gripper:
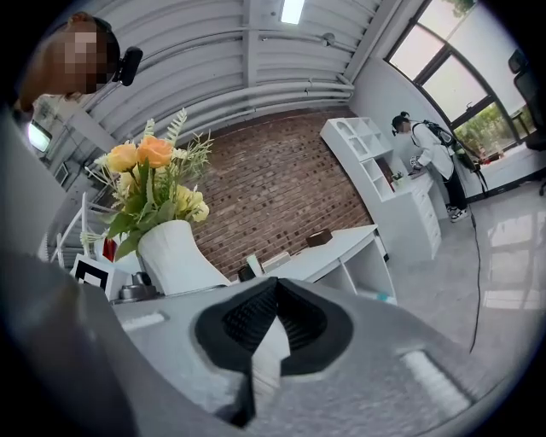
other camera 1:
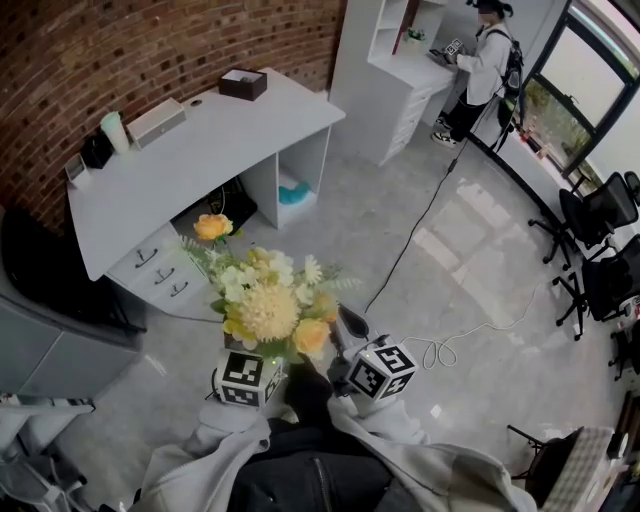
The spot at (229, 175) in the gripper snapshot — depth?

approximately 136 cm

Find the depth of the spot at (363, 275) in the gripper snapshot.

approximately 105 cm

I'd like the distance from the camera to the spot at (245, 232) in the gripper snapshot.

approximately 126 cm

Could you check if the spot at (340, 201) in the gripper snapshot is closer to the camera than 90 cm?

no

